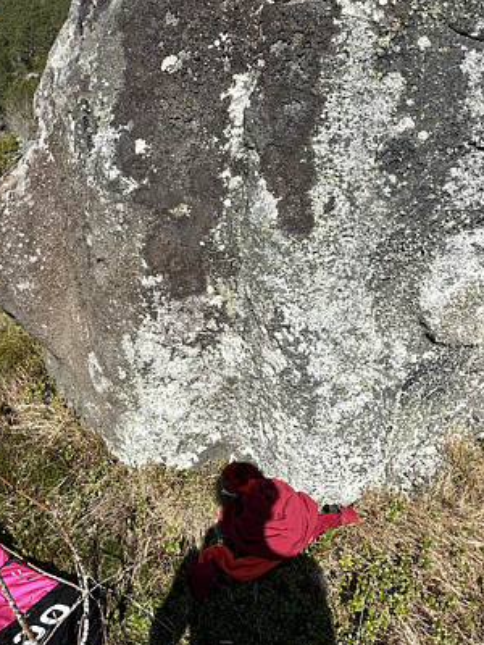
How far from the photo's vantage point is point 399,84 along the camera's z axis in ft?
8.70

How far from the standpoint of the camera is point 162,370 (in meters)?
3.39

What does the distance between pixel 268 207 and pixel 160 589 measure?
2.18 meters

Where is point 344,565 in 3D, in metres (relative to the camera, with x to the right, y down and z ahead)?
(0.55, 1.33, 3.06)

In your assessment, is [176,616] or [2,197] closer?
[176,616]

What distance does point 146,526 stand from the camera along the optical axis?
3344 mm

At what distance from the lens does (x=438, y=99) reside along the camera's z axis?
2721 millimetres

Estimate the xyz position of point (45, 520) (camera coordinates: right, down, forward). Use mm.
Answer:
(-1270, 1267, 3426)

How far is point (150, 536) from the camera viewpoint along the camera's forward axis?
328cm

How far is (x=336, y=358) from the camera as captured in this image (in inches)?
120

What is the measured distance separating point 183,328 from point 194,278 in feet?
1.12

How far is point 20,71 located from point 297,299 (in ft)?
192

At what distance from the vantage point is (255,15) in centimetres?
268

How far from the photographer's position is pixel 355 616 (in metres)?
2.88

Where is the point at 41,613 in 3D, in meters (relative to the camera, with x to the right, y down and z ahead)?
(-1.04, 1.50, 2.77)

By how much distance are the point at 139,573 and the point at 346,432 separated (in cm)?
143

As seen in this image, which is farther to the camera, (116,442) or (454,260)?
(116,442)

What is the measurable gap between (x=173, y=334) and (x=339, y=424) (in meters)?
1.13

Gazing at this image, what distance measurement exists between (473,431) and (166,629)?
2345 millimetres

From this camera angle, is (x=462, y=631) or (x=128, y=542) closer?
(x=462, y=631)

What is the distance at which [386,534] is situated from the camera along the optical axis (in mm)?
3244
